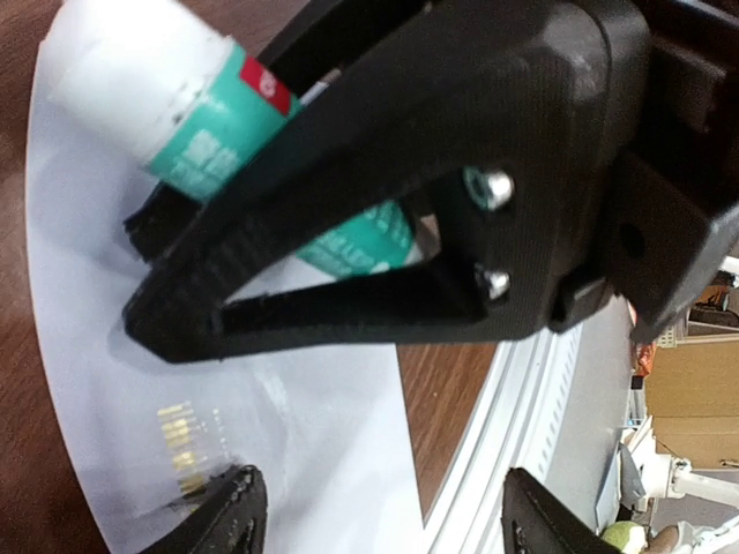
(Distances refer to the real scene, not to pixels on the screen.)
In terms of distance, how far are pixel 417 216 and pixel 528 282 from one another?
0.029 m

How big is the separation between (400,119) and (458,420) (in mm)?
161

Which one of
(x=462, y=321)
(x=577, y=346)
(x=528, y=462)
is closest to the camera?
(x=462, y=321)

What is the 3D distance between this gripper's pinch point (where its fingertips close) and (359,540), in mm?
49

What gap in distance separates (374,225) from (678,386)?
2.887m

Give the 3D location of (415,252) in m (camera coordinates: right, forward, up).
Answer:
(0.007, 0.081, 0.008)

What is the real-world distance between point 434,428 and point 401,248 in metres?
0.108

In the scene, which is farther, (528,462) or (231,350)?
(528,462)

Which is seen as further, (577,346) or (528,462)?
(577,346)

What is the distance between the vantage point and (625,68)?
0.034 metres

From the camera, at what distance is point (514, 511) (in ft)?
0.270

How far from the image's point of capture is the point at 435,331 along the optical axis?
0.072 metres

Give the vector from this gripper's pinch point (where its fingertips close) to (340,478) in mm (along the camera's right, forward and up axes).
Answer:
(-14, 26, -10)

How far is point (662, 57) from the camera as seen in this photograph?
3.4 cm

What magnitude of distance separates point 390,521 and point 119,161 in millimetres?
151

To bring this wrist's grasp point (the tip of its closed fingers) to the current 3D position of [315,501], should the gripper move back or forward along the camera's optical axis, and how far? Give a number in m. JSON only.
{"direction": "forward", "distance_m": 0.018}

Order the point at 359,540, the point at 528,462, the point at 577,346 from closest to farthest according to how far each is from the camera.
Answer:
the point at 359,540 < the point at 528,462 < the point at 577,346

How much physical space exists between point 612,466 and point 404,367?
48.0 cm

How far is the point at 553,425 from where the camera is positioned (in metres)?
0.264

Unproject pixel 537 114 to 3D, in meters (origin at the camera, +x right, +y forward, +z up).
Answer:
(0.017, 0.036, 0.018)

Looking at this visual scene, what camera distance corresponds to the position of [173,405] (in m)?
0.084

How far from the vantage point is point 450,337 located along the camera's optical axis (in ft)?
0.242

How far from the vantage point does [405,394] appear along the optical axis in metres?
0.147

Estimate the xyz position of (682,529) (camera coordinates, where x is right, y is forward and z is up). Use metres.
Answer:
(0.792, 0.668, -0.627)

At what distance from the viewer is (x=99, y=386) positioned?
0.071 m

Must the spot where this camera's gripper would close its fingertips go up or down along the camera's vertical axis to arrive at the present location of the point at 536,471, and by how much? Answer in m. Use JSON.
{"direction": "down", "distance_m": 0.075}
